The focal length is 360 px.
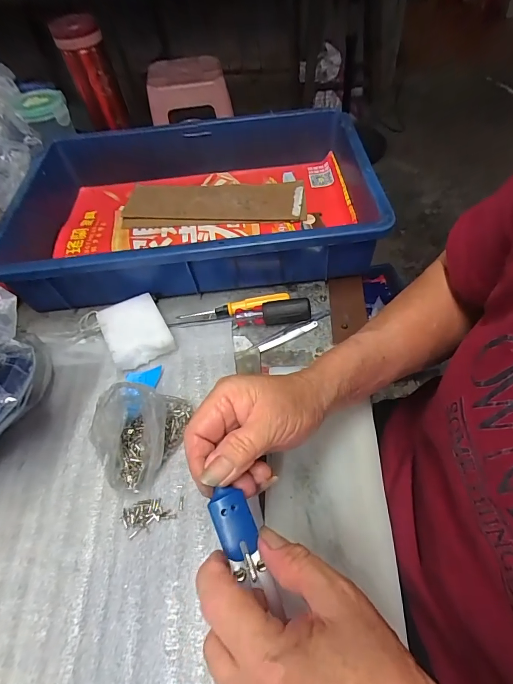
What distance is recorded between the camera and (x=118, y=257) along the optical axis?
0.37 metres

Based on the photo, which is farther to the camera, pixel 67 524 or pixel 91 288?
pixel 91 288

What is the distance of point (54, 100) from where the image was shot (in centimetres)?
56.4

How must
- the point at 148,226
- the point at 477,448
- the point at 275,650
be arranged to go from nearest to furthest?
the point at 275,650 < the point at 477,448 < the point at 148,226

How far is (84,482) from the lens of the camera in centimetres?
31.3

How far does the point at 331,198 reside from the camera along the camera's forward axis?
0.54 meters

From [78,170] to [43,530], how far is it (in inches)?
20.13

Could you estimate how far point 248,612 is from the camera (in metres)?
0.16

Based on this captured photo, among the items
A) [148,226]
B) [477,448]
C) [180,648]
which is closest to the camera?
[477,448]

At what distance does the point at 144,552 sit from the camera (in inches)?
10.77

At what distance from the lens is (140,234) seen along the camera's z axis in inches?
20.02

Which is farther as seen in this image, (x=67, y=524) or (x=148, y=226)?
(x=148, y=226)

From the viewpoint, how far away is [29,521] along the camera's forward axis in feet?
0.98

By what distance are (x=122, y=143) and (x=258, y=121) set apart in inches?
7.89

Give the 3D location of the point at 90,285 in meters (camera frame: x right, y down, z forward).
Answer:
(-0.176, -0.060, 0.405)

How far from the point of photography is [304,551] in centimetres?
18.5

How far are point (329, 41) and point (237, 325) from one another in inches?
82.85

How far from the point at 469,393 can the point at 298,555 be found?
0.13m

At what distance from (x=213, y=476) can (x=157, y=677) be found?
0.14 m

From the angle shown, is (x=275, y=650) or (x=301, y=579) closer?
(x=275, y=650)

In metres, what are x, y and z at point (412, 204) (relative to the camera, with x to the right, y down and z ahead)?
(0.738, -0.644, 1.686)

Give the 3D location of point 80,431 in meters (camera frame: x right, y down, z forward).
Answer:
(-0.158, 0.082, 0.340)

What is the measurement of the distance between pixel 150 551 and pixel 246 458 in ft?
0.43
